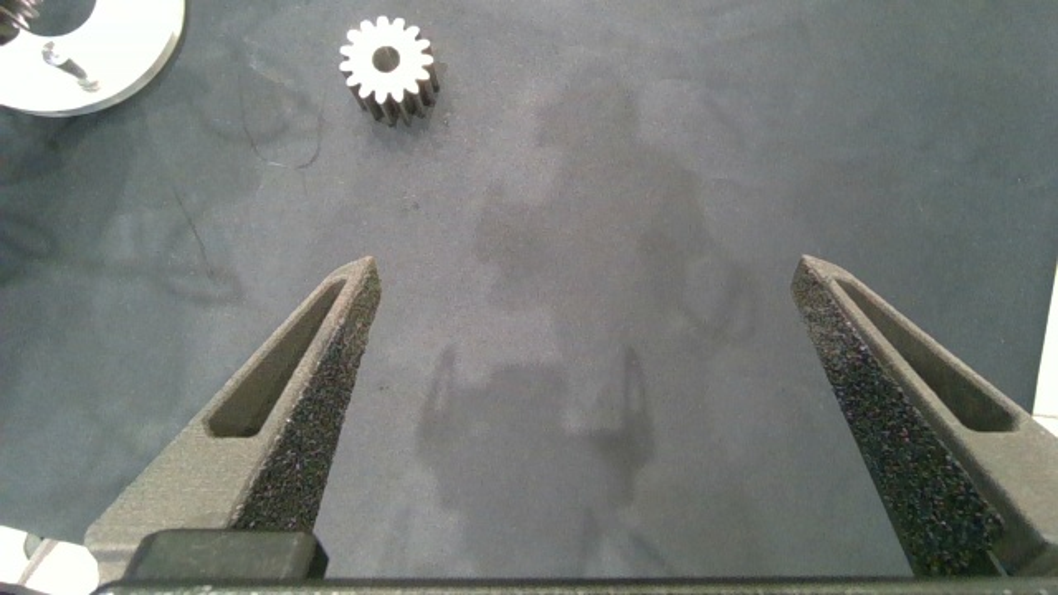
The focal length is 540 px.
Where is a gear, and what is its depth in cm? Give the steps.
Position in the image: (390, 81)
Edges: (347, 80), (433, 61)
Span in the image = sqrt((433 - 347)^2 + (80 - 61)^2) = 88 px
Physical span ≈ 4.7 cm
Depth = focal length * physical span / span in the image = 540 * 4.7 / 88 = 28.8 cm
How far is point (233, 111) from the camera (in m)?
0.312
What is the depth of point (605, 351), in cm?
30.7
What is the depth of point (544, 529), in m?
0.295
